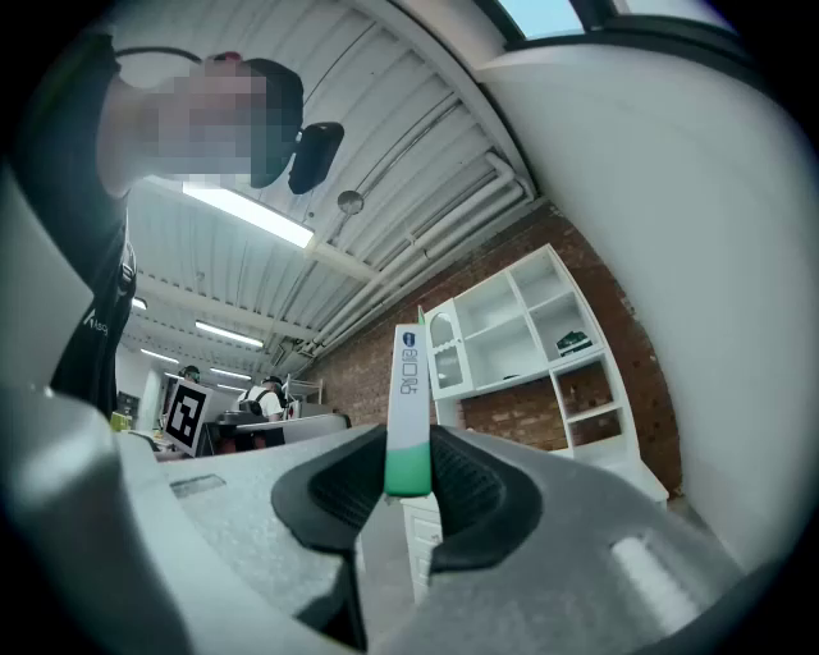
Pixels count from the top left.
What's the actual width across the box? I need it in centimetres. 2.4
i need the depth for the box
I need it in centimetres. 10.7
